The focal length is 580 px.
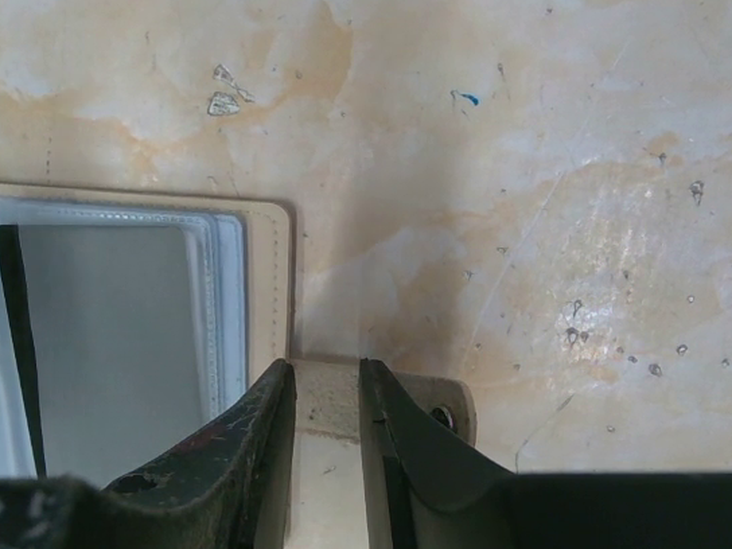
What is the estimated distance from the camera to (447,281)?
0.471ft

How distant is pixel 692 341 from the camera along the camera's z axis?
0.138 m

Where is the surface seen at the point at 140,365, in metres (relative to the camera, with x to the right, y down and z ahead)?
(-0.061, 0.025, 0.155)

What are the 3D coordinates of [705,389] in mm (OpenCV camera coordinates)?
(81, 28, 140)

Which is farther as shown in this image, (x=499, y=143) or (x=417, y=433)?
(x=499, y=143)

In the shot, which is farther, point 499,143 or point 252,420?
point 499,143

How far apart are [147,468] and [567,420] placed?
106mm

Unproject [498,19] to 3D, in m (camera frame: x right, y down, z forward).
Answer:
(0.029, -0.055, 0.128)

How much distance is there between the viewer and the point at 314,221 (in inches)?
5.71

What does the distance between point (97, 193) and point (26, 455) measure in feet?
0.276

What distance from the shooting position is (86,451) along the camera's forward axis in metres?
0.164

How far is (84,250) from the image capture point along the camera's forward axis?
5.87 inches

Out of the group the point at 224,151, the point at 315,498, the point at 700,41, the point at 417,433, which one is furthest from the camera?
the point at 315,498

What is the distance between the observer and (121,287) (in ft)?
0.492

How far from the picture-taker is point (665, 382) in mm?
142

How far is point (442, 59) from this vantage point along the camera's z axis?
13.2 centimetres

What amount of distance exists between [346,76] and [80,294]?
0.090 m

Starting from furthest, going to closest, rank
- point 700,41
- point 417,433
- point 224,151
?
point 224,151 → point 700,41 → point 417,433

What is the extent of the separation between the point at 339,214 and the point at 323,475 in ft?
0.243

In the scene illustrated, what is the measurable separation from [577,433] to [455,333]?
0.133ft

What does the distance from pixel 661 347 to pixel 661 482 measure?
0.118 m

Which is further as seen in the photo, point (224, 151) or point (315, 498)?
point (315, 498)

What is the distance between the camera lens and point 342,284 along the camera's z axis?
0.148 meters
